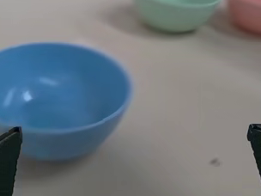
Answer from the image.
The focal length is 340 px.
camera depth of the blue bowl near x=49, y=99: 32.1 centimetres
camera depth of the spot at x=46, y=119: 30.5 centimetres
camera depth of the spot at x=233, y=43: 50.4 centimetres
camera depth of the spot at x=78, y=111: 31.5 centimetres
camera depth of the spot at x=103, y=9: 55.8 centimetres
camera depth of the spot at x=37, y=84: 32.3 centimetres
